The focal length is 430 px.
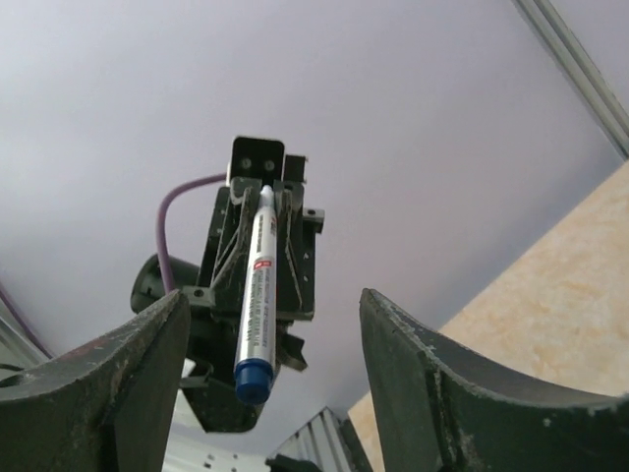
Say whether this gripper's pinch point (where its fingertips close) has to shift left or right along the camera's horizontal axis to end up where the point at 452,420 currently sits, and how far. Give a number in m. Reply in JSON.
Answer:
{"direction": "right", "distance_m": 0.036}

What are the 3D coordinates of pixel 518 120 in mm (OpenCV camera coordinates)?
(362, -206, 779)

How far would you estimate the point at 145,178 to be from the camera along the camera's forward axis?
69.3 centimetres

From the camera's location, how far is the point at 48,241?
0.680 metres

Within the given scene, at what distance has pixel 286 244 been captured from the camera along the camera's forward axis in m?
0.206

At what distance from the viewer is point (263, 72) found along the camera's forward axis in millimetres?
704

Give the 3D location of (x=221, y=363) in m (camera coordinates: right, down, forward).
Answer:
(-0.077, 0.105, 0.344)

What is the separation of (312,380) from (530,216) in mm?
500

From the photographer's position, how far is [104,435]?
0.072 m

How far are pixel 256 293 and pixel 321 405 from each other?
0.716 m

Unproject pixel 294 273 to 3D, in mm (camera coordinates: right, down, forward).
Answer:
(-11, 19, 218)

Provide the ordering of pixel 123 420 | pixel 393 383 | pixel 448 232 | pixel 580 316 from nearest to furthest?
pixel 123 420 < pixel 393 383 < pixel 580 316 < pixel 448 232

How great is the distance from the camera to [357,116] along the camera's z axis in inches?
28.97

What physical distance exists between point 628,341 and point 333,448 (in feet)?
1.410

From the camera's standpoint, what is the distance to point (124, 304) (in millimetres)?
711

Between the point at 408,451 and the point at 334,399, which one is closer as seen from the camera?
the point at 408,451

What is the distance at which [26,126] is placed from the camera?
2.151 ft

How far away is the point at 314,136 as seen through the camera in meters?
0.729

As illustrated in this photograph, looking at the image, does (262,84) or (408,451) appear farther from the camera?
(262,84)

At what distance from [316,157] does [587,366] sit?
0.478 meters

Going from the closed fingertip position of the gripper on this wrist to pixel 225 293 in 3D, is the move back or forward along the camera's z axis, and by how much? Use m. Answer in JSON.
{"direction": "forward", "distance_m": 0.084}

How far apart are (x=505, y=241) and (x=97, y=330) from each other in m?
0.747

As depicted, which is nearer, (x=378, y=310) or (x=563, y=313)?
(x=378, y=310)

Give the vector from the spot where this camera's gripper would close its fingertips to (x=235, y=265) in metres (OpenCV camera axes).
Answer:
(-0.029, -0.006, 0.079)

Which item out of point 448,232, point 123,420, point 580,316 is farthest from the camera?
point 448,232

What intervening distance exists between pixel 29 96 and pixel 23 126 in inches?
1.92

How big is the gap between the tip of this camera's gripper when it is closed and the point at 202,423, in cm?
28.0
